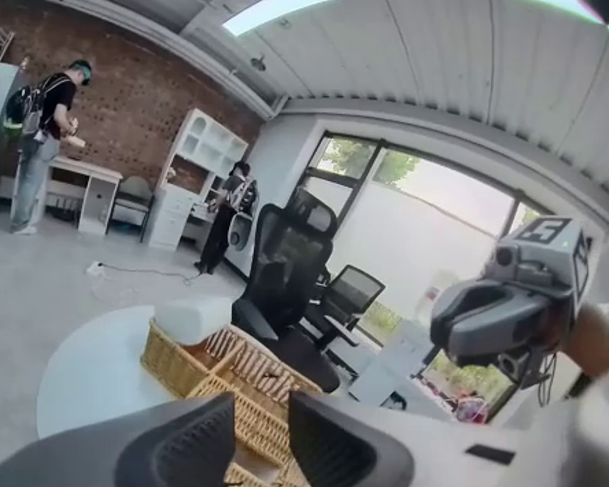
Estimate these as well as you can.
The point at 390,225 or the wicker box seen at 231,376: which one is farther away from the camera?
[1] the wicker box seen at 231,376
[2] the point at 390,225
[2]
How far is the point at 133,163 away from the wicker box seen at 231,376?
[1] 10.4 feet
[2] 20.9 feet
[1]
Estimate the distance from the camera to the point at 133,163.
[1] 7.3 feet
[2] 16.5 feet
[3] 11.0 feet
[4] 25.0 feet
[1]
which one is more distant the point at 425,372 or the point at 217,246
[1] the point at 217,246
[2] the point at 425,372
[1]
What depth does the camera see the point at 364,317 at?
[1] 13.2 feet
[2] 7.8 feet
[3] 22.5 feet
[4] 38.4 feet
[2]
